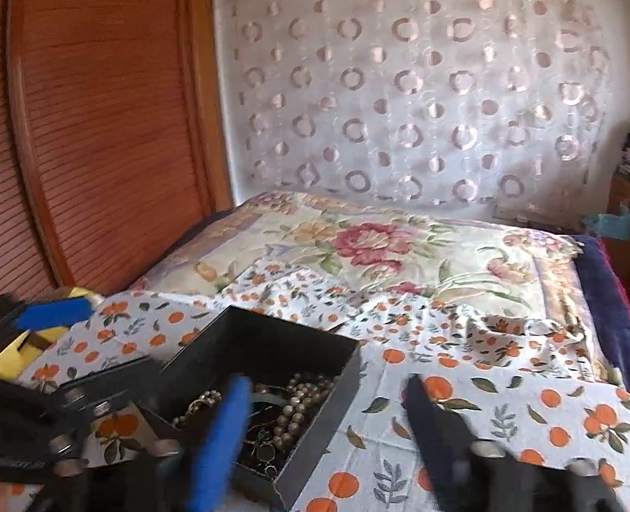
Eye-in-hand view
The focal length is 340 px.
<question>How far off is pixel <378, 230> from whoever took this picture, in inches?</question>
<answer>47.5 in</answer>
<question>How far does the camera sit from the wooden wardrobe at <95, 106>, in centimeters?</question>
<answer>79.7 cm</answer>
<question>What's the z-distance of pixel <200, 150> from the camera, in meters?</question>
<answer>1.274 m</answer>
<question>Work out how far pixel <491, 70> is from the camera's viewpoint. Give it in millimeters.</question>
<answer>1494 mm</answer>
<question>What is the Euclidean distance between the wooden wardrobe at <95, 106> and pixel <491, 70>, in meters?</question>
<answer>1.830 m</answer>
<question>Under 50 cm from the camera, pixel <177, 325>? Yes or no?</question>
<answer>Yes</answer>
